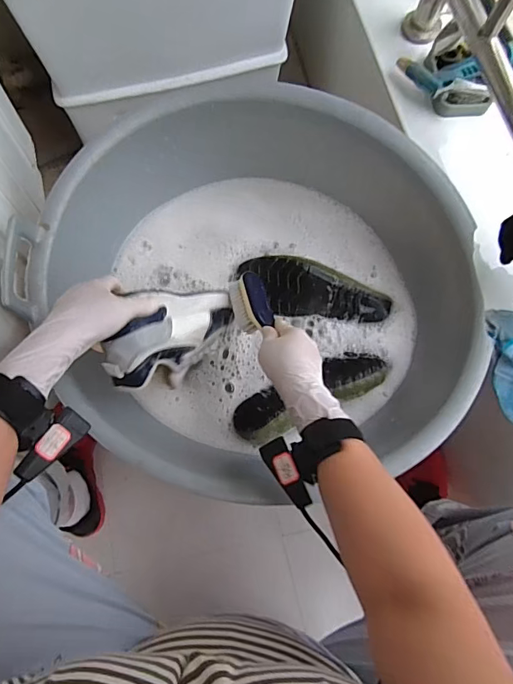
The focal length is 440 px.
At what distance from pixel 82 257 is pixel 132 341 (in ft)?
0.679

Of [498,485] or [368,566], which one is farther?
[498,485]

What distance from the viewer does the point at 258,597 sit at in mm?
727

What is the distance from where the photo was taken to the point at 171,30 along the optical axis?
702 mm

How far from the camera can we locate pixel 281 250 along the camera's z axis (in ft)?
2.256

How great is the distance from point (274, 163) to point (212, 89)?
0.139 m

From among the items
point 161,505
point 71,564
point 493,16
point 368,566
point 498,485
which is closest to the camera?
point 368,566

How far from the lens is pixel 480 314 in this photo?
577mm

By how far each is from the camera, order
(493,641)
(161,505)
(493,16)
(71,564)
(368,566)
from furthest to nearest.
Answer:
1. (161,505)
2. (493,16)
3. (71,564)
4. (368,566)
5. (493,641)

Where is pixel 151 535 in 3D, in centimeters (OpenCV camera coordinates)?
(-19.0, 33.9, 74.8)

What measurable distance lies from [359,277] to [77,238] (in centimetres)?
41.6

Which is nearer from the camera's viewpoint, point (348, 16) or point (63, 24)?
point (63, 24)

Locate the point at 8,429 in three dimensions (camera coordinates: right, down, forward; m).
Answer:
(-0.197, 0.069, 0.323)

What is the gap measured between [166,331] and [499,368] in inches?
16.82

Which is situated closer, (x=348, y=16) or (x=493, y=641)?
(x=493, y=641)

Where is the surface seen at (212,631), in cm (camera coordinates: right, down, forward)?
(-4.4, 26.6, 39.7)

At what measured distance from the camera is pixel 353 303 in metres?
0.656

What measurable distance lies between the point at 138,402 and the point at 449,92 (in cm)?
63.4

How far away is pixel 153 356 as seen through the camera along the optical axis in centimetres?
47.9

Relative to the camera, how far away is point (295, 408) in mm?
438

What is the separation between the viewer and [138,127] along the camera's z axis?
0.571 meters

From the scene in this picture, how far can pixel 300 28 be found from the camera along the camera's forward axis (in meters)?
0.968

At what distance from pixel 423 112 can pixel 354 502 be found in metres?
0.591
